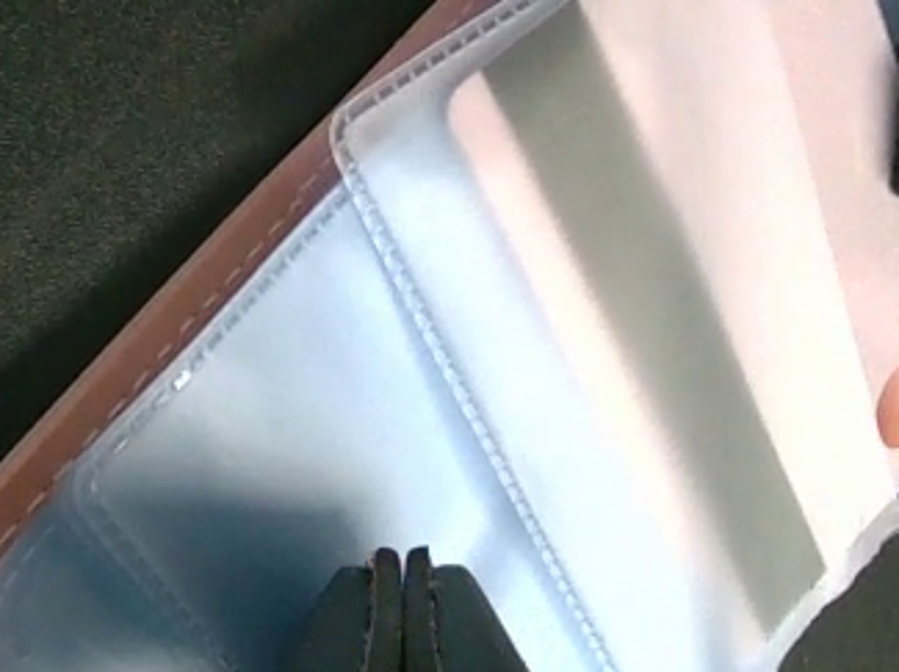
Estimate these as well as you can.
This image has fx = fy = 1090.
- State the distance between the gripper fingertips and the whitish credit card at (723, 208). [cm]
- Looks like 5.4 cm.
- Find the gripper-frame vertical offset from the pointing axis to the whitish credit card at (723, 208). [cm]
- Move 2.5 cm up.
